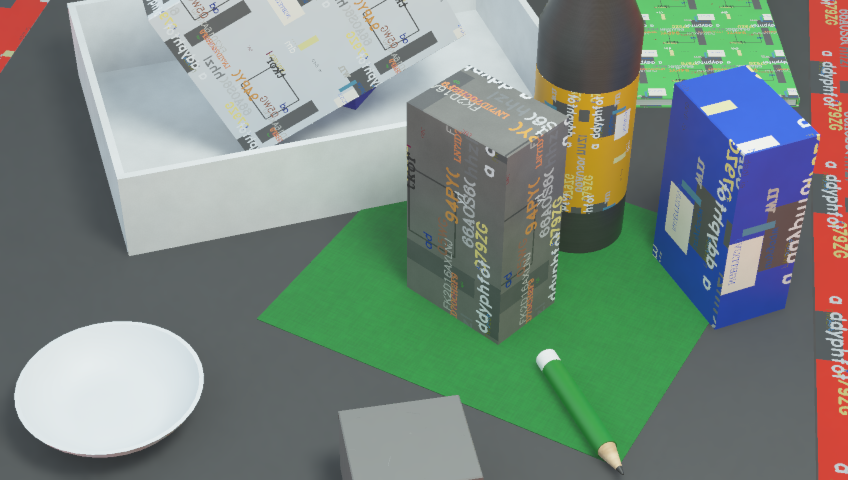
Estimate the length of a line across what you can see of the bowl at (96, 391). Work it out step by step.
Physical size: about 12.6 cm
Opposite edges: (15, 405), (202, 374)
Apparent size = sqrt((202 - 15)^2 + (405 - 374)^2) = 190 px
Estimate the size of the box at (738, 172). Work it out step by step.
Physical size: about 18.8 cm
Opposite edges: (719, 327), (752, 70)
Apparent size = sqrt((752 - 719)^2 + (327 - 70)^2) = 259 px
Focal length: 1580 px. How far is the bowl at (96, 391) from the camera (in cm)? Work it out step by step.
Distance from the camera = focal length * physical size / apparent size = 1580 * 12.6 / 190 = 104.8 cm
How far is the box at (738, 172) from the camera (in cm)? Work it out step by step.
Distance from the camera = focal length * physical size / apparent size = 1580 * 18.8 / 259 = 114.7 cm
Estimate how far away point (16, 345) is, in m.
1.15
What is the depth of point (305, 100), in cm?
128.3
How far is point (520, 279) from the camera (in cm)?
112.8
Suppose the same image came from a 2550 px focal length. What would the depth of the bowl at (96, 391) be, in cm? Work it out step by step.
Distance from the camera = focal length * physical size / apparent size = 2550 * 12.6 / 190 = 169.1 cm
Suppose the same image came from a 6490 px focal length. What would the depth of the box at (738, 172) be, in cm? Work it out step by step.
Distance from the camera = focal length * physical size / apparent size = 6490 * 18.8 / 259 = 471.1 cm
